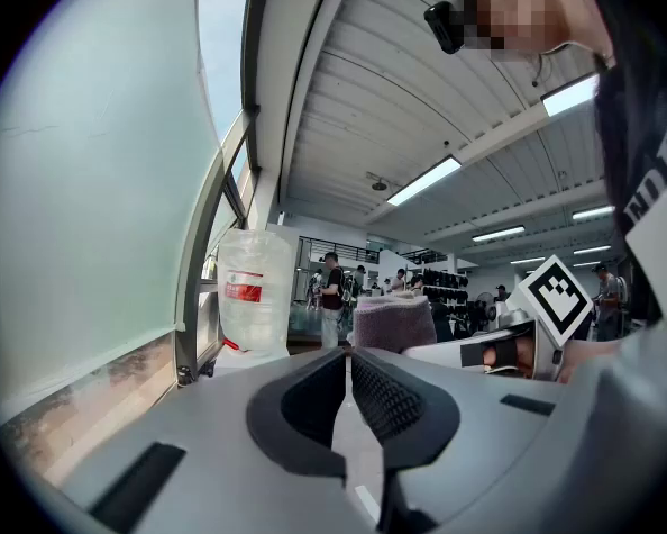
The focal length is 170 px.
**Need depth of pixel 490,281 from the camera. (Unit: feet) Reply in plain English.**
Approximately 12.6 ft.

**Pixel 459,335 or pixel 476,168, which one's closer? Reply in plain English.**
I'd say pixel 476,168.

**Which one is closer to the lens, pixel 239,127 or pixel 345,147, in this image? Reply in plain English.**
Pixel 239,127, by the look of it.

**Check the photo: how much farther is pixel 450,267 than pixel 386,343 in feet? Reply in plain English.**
Pixel 450,267 is farther by 13.3 ft.

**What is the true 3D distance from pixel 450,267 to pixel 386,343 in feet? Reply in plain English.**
Around 17.0 ft, point to point.

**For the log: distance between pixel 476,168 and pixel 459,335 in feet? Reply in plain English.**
About 9.8 ft.

